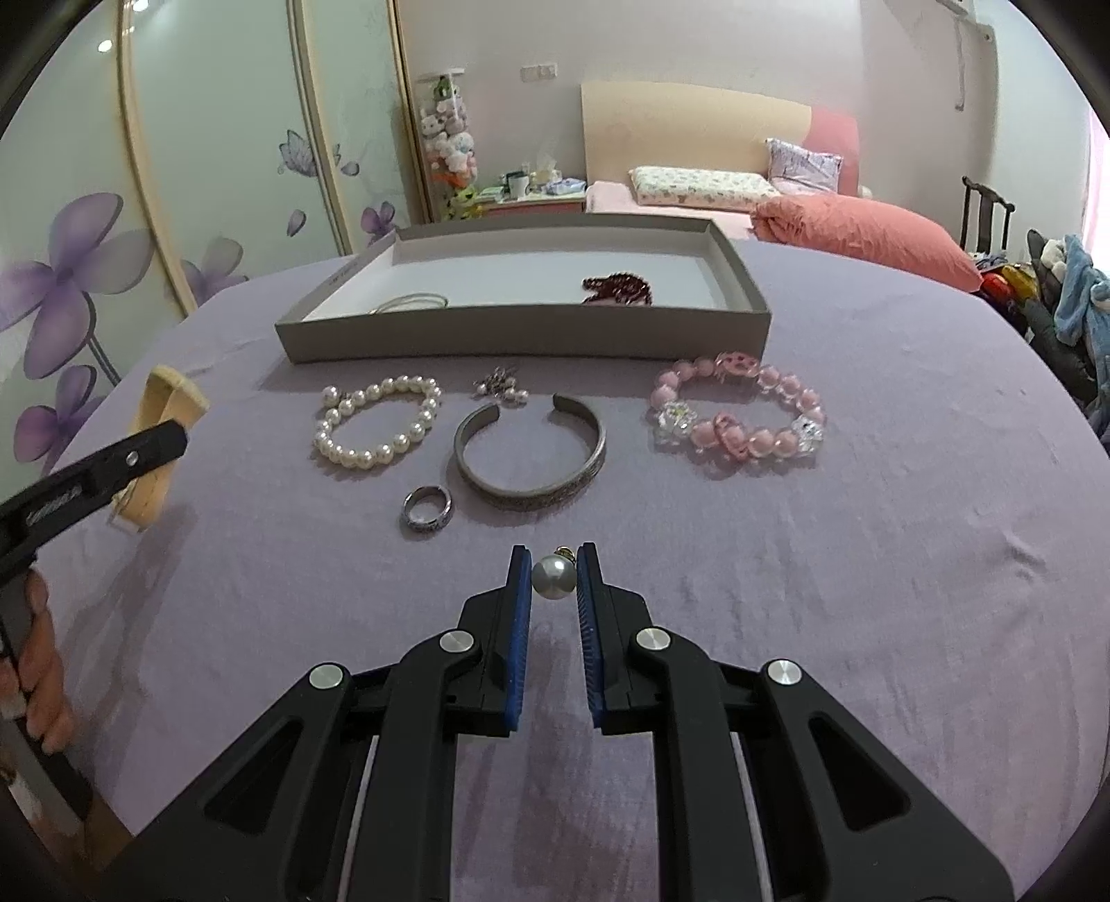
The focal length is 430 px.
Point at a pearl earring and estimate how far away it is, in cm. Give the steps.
Pixel: (553, 576)
Edges: (552, 552), (555, 599)
Size in pixels = √((555 − 552)² + (599 − 552)²) = 47 px
Actual size ≈ 1.4 cm
Depth = focal length × actual size ÷ size in pixels = 430 × 1.4 ÷ 47 = 12.8 cm
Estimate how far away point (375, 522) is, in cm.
17.0
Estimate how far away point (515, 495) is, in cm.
16.7
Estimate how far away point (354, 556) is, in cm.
15.8
